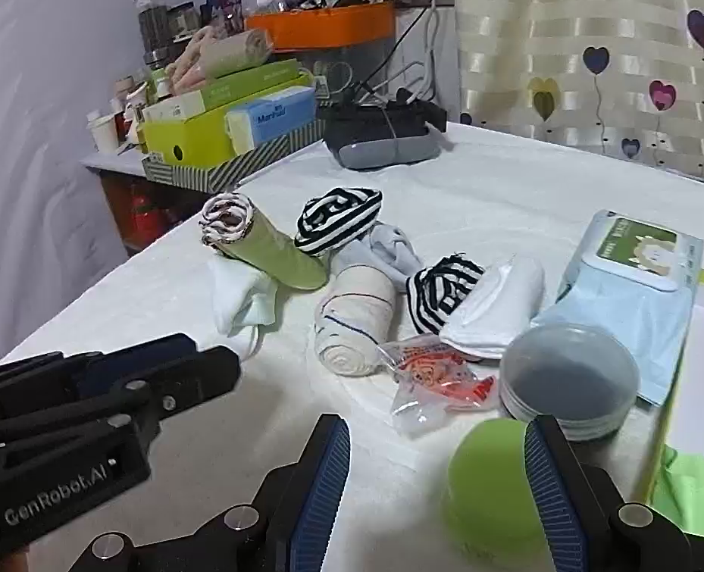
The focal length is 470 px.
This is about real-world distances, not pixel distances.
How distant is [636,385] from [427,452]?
119 millimetres

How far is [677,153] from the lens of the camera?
61.7 centimetres

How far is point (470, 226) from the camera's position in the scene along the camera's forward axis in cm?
43.4

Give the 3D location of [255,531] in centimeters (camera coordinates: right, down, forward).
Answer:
(-1.9, 4.4, 7.5)

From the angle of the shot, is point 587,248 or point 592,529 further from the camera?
point 587,248

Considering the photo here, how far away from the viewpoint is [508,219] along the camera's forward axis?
0.436 meters

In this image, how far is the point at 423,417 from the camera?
265mm

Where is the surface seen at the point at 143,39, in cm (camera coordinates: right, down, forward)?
(-58.1, -65.0, 103.0)

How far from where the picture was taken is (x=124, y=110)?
1.045 metres

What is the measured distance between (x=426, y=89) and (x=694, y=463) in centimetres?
85.3

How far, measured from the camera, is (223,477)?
0.252 m

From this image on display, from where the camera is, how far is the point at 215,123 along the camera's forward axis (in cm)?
66.0

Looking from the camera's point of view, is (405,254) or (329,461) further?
(405,254)

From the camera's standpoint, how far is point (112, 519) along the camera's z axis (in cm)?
23.2

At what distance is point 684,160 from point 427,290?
0.627 m

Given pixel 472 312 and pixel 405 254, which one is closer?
pixel 472 312

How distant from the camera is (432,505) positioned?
8.57 inches

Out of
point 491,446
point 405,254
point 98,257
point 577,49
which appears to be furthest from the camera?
point 98,257

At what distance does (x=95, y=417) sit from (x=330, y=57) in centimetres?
87.5

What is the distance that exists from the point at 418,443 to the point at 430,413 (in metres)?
0.023

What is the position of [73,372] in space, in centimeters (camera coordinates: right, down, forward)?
(-12.0, 3.4, 17.1)

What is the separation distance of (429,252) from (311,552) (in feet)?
1.135

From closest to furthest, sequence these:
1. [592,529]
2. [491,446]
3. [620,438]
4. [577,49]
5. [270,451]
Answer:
[592,529], [491,446], [620,438], [270,451], [577,49]
